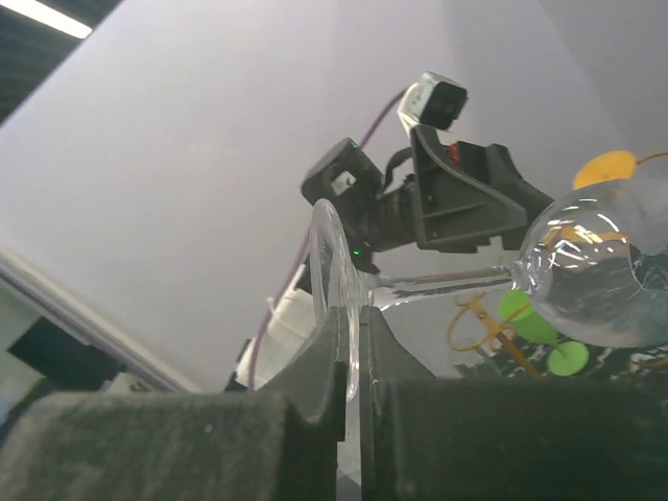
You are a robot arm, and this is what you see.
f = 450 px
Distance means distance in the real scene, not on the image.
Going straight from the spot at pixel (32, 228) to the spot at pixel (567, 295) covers 92 cm.
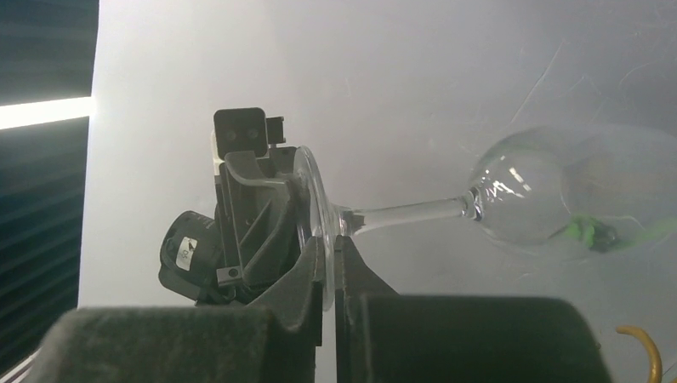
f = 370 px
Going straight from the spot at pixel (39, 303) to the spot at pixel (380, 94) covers 280 cm.
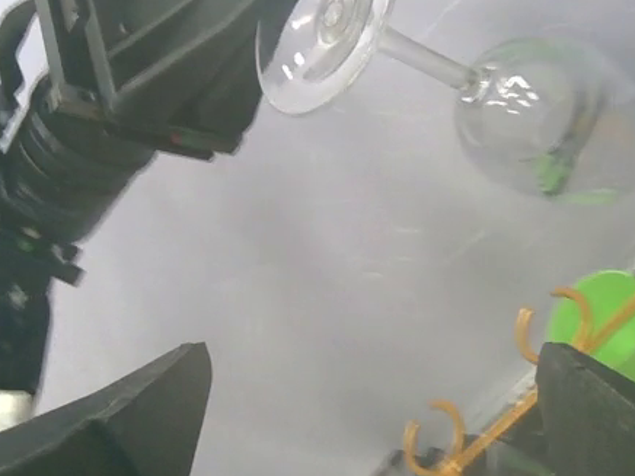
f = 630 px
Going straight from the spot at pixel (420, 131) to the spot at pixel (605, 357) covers 27 cm.
